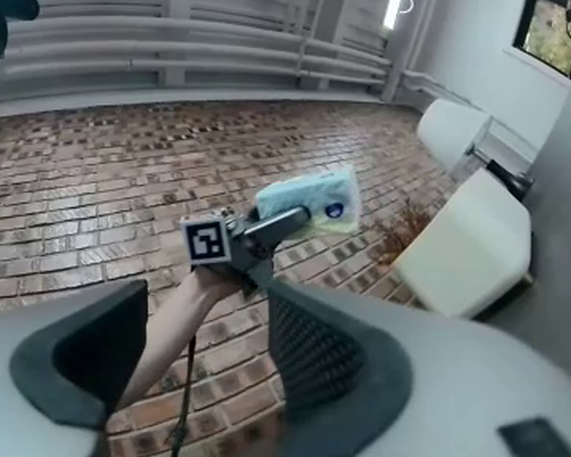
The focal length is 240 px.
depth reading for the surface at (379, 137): 1.78 m.
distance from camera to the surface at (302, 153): 1.23 m.
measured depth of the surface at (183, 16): 1.06 m.
